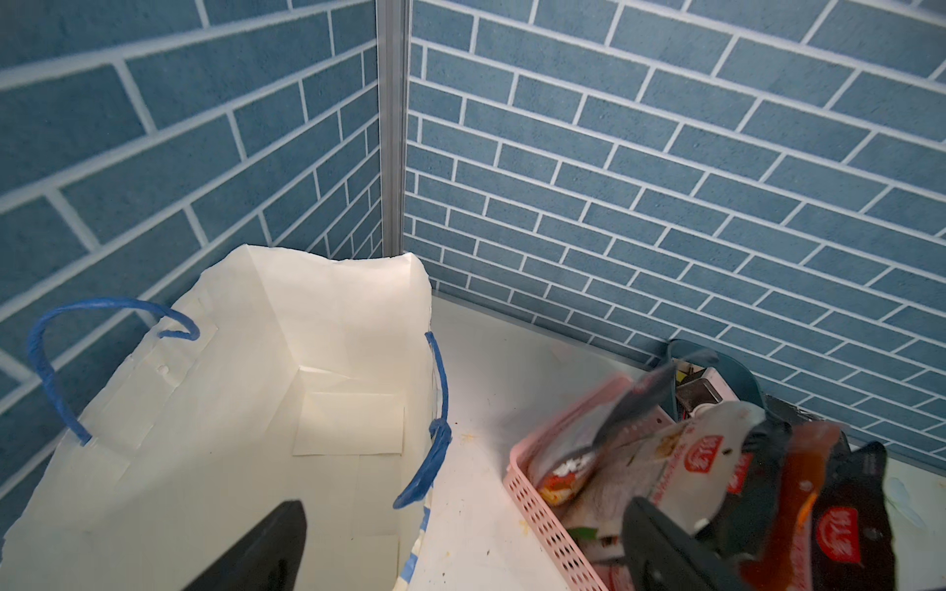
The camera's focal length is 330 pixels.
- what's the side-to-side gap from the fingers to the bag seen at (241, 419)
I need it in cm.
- The horizontal offset in the image from the tool tip to the bag seen at (241, 419) is 23.2 centimeters left.
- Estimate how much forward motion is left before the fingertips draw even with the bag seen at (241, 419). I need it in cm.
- Moving straight along its axis, the tool tip reaches the level of the bag seen at (241, 419) after 20.2 centimeters.
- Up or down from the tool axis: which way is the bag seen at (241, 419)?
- For pointing at the bag seen at (241, 419), the required vertical shift in the gripper frame is down.
